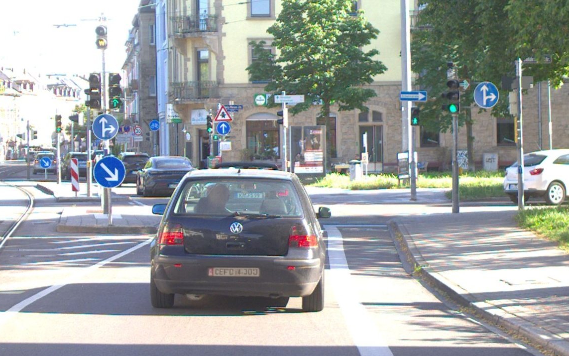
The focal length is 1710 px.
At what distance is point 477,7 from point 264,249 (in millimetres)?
21736

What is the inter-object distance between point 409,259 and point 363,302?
720cm

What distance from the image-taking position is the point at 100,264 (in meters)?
22.9

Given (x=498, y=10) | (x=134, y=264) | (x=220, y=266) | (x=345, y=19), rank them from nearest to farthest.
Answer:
(x=220, y=266) < (x=134, y=264) < (x=498, y=10) < (x=345, y=19)

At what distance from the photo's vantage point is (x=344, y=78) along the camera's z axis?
76834 mm

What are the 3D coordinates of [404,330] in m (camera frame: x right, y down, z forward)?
(1.07, 1.35, 15.28)

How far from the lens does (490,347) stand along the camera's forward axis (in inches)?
548

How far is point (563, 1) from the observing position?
27436 mm

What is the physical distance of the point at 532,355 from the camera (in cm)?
1355

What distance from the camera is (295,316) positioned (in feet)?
53.3

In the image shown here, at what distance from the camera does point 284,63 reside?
77.6 m

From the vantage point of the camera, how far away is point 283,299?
52.2ft

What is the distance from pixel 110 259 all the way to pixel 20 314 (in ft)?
26.2

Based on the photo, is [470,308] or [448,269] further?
[448,269]

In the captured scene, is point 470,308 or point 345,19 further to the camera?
point 345,19

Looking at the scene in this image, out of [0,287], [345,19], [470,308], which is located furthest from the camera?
[345,19]

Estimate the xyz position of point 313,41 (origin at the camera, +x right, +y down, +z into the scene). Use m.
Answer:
(1.31, -6.21, 78.15)

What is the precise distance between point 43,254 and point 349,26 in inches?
2124

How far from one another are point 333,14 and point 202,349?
64725 millimetres

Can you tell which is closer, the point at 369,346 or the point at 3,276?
the point at 369,346

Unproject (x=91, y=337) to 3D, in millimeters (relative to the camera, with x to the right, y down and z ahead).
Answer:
(-1605, 1323, 14165)

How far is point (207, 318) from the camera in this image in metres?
16.0

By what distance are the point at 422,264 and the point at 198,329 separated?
978cm
